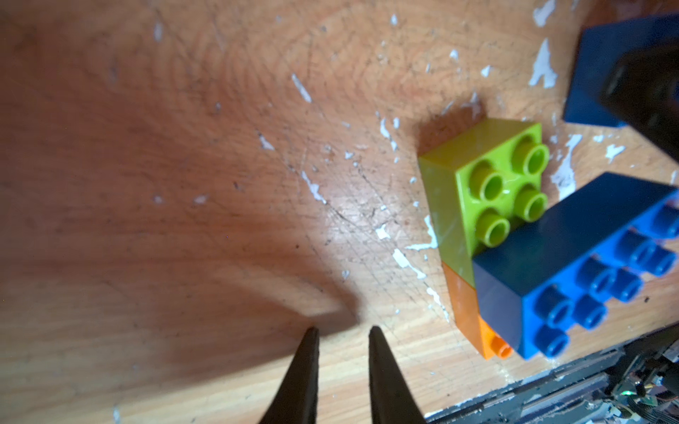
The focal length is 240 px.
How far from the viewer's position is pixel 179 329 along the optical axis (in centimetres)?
7.8

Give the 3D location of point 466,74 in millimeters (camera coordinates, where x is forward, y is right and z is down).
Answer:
(80, 42, -41)

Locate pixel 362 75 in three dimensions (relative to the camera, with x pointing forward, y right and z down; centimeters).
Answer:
(6.9, 0.6, -3.6)

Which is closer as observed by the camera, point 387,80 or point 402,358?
point 387,80

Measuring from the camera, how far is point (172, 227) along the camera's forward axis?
0.219ft

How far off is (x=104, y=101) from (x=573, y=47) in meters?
0.150

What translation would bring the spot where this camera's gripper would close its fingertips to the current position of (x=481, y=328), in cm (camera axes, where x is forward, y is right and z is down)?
(0.6, 5.9, -0.2)

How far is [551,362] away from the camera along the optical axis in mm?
196

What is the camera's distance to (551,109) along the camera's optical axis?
0.320ft

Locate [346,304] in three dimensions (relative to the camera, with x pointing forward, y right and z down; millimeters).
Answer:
(98, 2, 38)

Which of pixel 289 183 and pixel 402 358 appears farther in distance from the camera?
pixel 402 358

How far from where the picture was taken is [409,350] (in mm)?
124

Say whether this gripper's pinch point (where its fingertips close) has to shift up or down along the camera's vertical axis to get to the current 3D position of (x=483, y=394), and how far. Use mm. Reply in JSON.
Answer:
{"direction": "down", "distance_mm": 78}

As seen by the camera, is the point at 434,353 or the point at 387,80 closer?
the point at 387,80

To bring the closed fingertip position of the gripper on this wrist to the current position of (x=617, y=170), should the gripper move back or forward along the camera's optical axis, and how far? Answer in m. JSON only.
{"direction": "forward", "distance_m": 0.033}

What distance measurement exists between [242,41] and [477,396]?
23.5 centimetres

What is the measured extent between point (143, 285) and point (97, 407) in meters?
0.047

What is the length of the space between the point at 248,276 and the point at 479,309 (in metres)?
0.090

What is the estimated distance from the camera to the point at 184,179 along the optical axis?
0.208 ft

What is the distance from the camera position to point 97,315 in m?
0.068

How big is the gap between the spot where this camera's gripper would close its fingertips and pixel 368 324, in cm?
1.6

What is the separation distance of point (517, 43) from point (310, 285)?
10.8 centimetres

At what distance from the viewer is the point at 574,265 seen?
0.235 ft

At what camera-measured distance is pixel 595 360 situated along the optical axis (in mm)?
232

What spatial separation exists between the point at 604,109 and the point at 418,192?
7.6 cm
